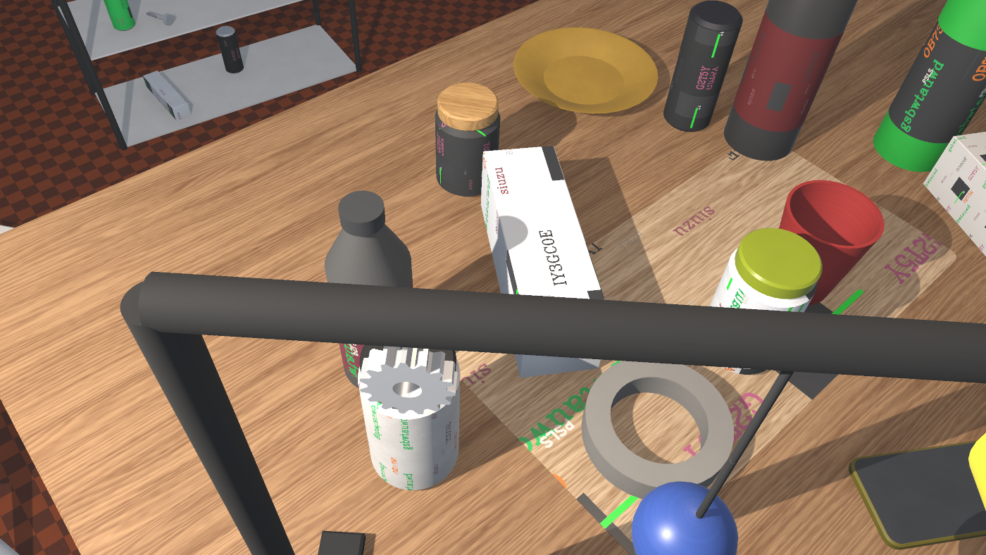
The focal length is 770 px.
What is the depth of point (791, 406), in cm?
63.7
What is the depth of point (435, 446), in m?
0.529
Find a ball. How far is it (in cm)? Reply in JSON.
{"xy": [680, 525], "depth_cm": 30.1}
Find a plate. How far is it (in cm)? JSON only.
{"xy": [585, 70], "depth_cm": 91.9}
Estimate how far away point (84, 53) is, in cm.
186.0
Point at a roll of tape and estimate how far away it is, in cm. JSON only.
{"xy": [670, 386], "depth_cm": 62.5}
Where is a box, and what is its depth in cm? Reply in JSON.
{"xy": [536, 239], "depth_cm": 64.8}
